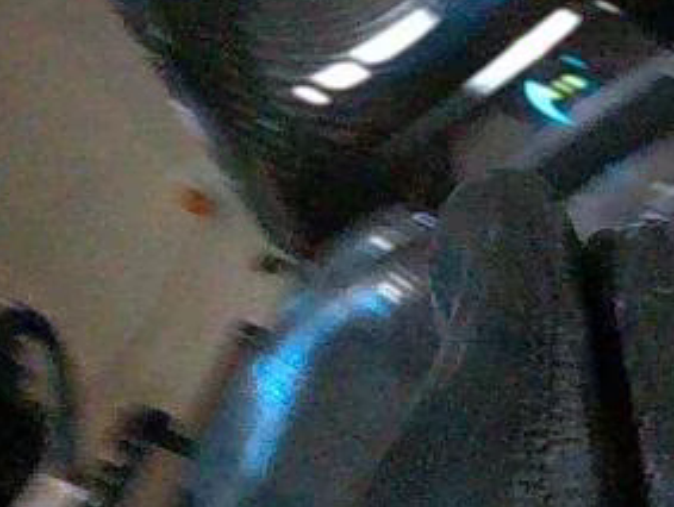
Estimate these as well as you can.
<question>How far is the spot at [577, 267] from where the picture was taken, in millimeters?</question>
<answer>roughly 79 mm</answer>
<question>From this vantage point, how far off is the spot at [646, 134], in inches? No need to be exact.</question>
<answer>roughly 21 in</answer>
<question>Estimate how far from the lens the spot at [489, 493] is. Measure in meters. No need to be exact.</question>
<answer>roughly 0.06 m</answer>
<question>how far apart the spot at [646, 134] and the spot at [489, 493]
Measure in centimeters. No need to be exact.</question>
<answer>roughly 52 cm</answer>
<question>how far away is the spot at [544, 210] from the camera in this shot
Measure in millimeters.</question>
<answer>roughly 86 mm</answer>
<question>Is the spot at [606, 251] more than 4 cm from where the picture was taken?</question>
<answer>yes</answer>
